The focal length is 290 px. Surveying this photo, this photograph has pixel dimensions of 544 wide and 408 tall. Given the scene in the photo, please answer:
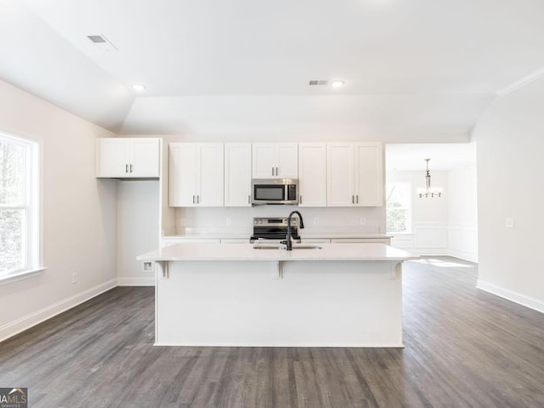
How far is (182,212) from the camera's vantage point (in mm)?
5025

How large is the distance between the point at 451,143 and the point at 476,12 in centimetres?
306

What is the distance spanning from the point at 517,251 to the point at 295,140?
3559 millimetres

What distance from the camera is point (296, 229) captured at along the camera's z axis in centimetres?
483

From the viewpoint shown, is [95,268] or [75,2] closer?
[75,2]

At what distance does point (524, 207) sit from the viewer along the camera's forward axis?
3.82 meters

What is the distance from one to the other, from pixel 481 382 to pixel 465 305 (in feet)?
6.53

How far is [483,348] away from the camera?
2.64 metres

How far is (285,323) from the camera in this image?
2.71m

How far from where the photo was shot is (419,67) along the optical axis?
10.8ft

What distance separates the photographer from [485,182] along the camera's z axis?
451cm

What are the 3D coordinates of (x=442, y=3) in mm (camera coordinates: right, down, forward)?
(1327, -1567, 2251)

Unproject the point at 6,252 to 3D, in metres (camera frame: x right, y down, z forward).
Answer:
(-2.83, 0.52, 3.08)

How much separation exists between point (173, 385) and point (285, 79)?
337cm

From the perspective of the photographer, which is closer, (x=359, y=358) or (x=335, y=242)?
(x=359, y=358)

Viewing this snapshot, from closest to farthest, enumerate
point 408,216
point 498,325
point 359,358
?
point 359,358
point 498,325
point 408,216

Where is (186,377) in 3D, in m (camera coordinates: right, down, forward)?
(-0.64, 1.31, 2.18)

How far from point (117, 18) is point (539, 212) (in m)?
5.08

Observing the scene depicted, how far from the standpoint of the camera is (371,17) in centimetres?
242

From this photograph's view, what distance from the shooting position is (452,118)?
15.5 feet

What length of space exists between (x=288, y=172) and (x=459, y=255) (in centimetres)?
565

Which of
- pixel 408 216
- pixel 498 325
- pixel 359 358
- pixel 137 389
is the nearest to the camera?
pixel 137 389

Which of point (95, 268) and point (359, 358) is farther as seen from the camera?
point (95, 268)
